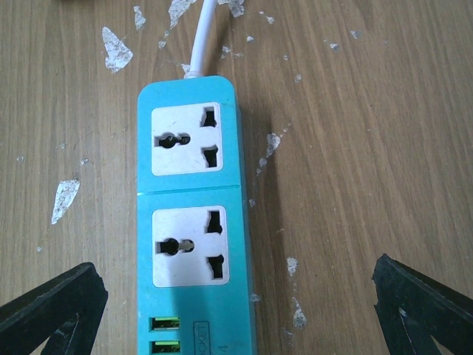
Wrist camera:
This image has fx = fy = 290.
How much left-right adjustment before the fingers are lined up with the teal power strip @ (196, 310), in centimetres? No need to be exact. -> left: 2
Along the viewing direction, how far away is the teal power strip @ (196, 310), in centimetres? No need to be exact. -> 12
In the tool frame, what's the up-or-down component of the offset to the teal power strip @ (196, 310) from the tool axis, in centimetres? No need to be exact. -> down: 3
